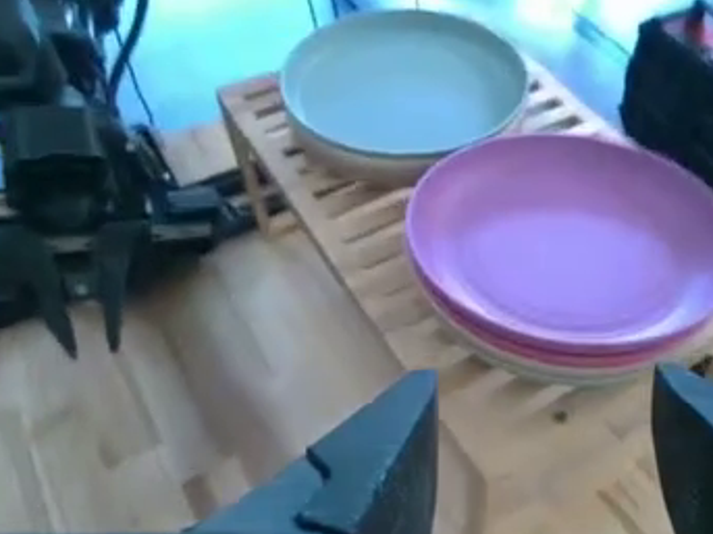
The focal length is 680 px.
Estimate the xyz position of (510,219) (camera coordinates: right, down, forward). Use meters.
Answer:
(0.098, -0.030, 0.416)

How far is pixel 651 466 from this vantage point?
50.6cm

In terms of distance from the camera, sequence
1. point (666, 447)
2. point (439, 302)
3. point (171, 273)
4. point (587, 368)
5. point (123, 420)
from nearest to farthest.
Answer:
1. point (666, 447)
2. point (587, 368)
3. point (439, 302)
4. point (123, 420)
5. point (171, 273)

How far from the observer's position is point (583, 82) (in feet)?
7.475

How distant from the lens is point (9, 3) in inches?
17.02

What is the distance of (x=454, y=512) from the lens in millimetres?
504

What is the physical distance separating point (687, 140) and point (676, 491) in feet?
6.295

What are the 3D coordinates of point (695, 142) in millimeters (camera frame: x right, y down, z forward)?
(927, -346, 1719)

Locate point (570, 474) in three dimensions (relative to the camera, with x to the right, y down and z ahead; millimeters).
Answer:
(166, 162, 500)

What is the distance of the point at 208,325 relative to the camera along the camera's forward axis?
0.642 m

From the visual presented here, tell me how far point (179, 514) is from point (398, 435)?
49.9cm

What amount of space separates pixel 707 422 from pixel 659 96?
6.433 ft

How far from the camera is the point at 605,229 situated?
40.3cm

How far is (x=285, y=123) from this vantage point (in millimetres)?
550

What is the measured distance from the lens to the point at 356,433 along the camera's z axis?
79 millimetres

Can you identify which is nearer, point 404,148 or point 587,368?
point 587,368

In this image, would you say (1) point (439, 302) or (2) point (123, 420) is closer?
(1) point (439, 302)

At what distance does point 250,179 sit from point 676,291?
42.8 cm

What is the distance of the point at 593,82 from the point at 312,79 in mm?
2006

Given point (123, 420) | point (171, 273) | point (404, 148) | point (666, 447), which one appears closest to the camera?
point (666, 447)

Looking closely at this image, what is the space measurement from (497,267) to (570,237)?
0.055m

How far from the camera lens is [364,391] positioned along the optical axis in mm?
581
